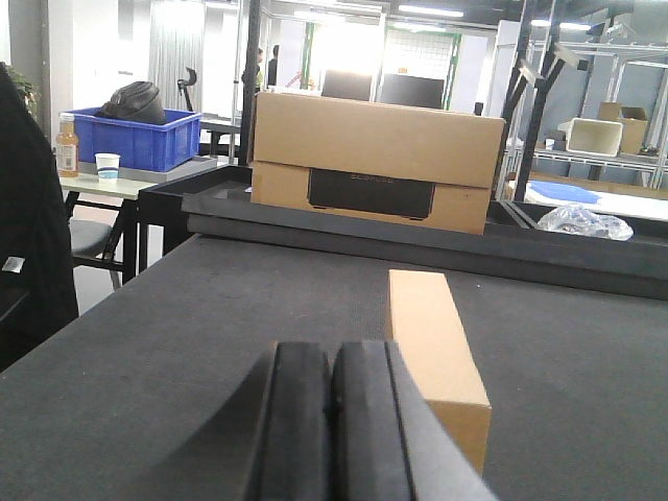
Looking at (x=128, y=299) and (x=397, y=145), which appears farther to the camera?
(x=397, y=145)

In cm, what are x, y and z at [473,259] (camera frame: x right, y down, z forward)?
(28.6, 5.7, 99.6)

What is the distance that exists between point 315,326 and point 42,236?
1.896 ft

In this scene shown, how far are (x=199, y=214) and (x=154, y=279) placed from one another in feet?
0.78

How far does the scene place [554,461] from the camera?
0.49 m

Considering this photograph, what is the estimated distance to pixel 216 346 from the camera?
630 millimetres

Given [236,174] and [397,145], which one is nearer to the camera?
[397,145]

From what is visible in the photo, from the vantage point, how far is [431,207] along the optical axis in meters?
1.01

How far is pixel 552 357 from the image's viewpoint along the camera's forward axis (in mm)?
698

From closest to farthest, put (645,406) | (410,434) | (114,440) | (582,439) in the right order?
1. (410,434)
2. (114,440)
3. (582,439)
4. (645,406)

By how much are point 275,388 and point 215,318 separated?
62.9 centimetres

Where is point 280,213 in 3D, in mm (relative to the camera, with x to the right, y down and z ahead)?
(-88, -32, 1005)

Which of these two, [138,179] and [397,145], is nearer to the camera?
[397,145]

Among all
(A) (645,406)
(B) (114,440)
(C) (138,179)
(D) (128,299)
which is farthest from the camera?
(C) (138,179)

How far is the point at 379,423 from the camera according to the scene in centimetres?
8.5

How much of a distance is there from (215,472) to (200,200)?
0.97m

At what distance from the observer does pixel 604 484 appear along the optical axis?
465 mm

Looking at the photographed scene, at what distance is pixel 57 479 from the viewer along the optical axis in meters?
0.40

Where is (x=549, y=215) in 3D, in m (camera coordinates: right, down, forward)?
(0.782, -0.050, 1.808)

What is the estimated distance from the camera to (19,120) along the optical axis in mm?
855

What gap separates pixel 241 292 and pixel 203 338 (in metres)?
0.16

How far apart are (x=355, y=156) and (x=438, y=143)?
0.16 m

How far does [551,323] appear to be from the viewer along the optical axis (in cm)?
81.1
